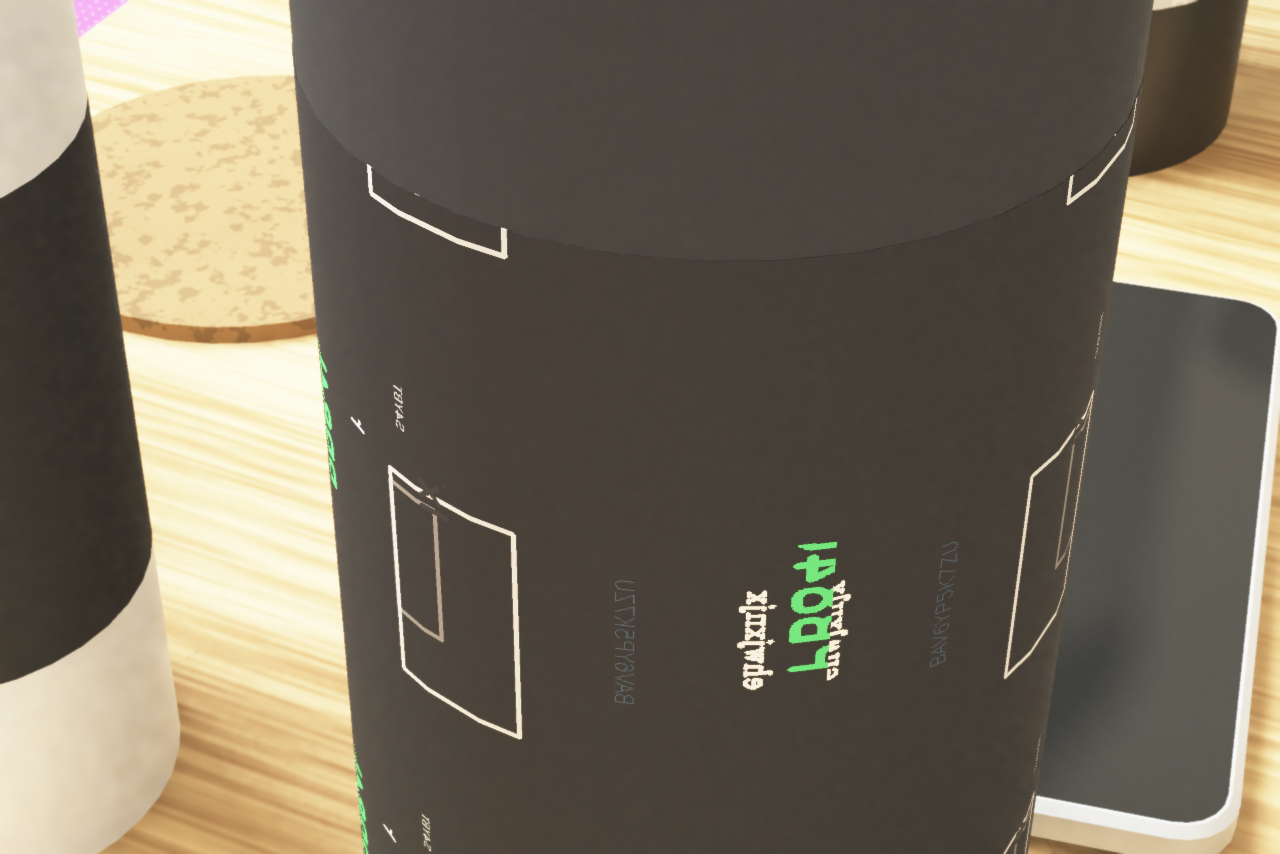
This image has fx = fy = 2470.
the point at (852, 217) camera distance ... 22.2 cm
the point at (800, 407) camera distance ... 23.4 cm
the point at (107, 508) camera distance ... 34.6 cm
the point at (188, 78) camera distance ... 56.0 cm
the point at (1164, 237) camera distance ... 51.1 cm
the point at (868, 545) camera distance ... 24.7 cm
the point at (1055, 202) depth value ... 23.4 cm
estimated 3D distance, the point at (1055, 202) to the point at (1164, 237) ... 28.5 cm
